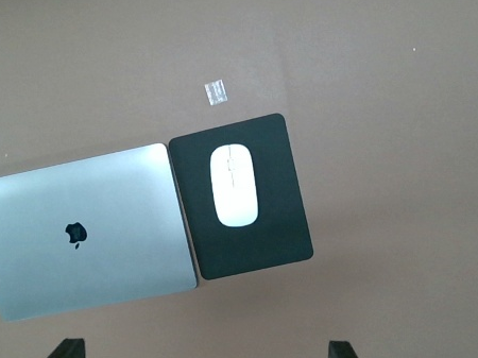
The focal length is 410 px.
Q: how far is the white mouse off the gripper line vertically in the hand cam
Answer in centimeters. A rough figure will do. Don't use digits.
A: Up by six centimetres
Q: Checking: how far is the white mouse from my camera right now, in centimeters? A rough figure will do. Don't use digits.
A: Fifty-seven centimetres
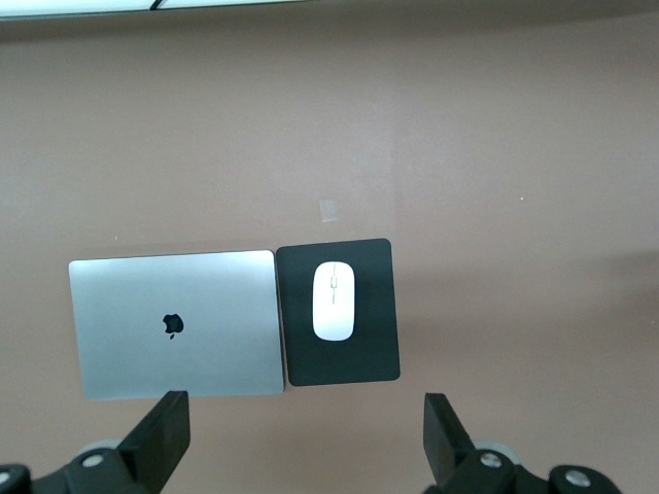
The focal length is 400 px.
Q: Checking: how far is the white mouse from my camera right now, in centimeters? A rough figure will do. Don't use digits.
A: Fifty-seven centimetres
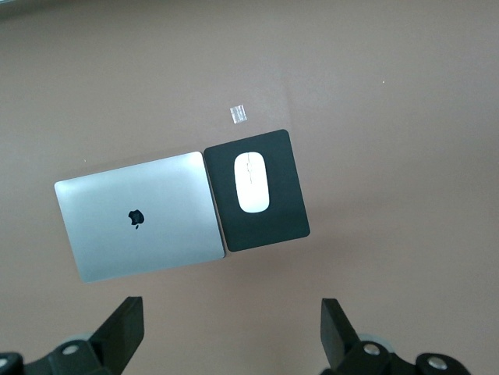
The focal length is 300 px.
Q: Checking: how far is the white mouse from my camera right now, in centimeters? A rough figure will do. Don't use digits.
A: Fifty-seven centimetres
